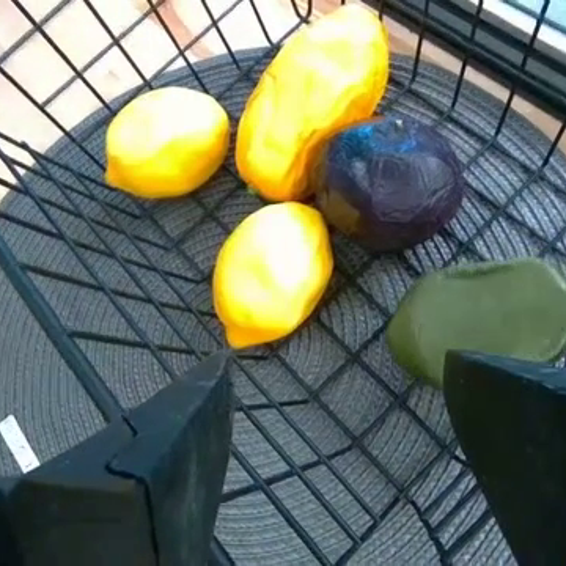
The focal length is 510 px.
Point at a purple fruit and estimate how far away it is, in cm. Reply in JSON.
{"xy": [387, 170], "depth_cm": 20.6}
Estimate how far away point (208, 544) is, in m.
0.083
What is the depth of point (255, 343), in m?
0.231
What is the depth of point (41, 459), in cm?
25.7
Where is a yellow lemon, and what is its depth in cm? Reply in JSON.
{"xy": [275, 257], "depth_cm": 21.8}
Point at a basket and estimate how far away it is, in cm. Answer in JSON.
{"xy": [367, 474], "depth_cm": 22.5}
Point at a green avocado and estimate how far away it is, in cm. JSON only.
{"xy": [492, 307], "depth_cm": 19.0}
